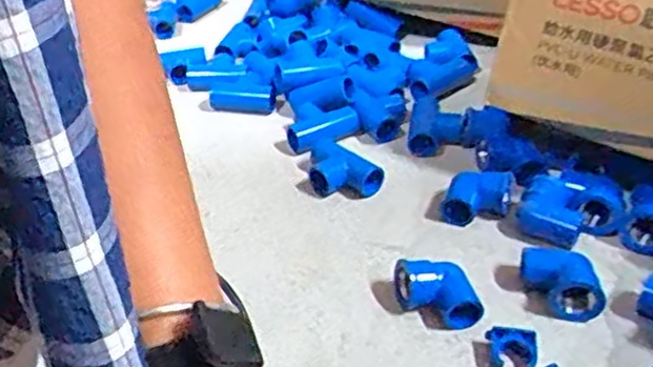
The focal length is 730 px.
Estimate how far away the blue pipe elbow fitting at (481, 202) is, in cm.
54.8
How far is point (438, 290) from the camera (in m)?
0.457
